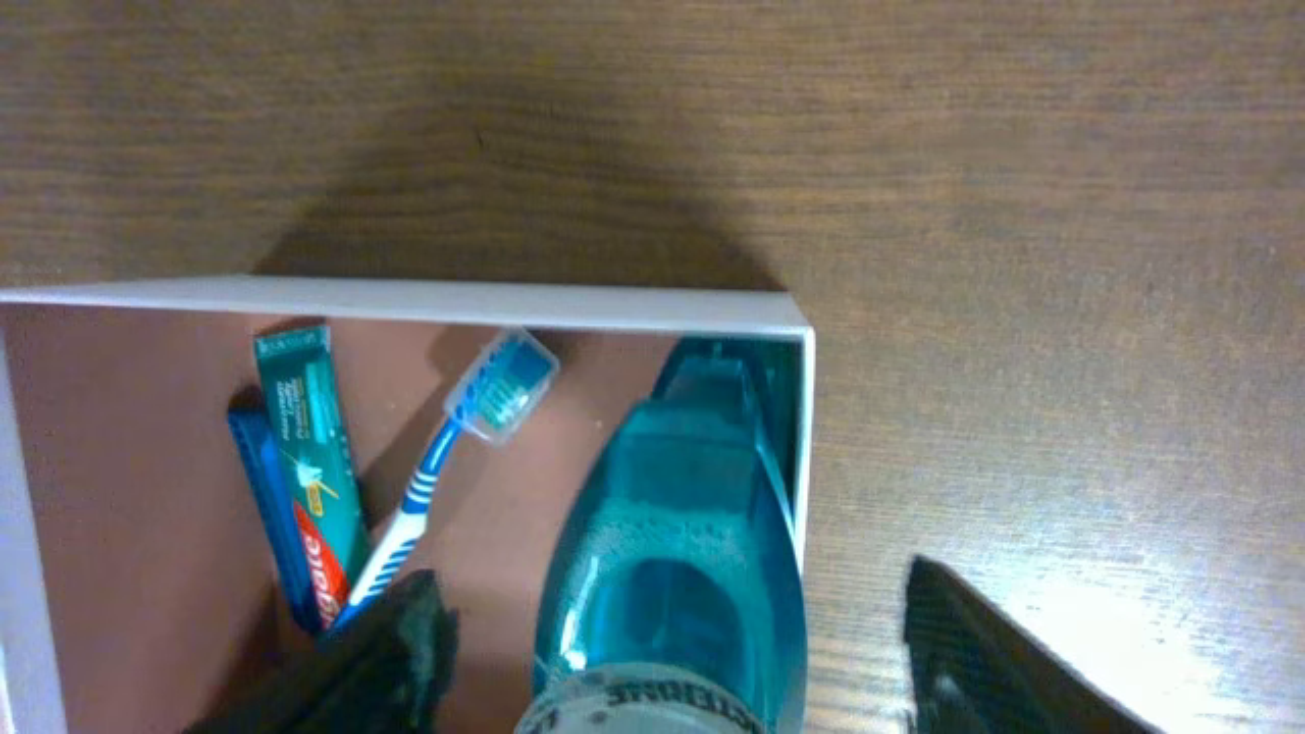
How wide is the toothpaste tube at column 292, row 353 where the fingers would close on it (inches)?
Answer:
0.9in
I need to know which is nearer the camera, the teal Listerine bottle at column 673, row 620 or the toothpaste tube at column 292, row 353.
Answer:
the teal Listerine bottle
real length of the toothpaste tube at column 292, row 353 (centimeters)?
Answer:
9.7cm
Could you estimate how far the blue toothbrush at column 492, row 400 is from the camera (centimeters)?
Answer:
21.0cm
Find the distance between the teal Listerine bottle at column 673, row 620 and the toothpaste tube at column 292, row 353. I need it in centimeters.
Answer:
19.7cm
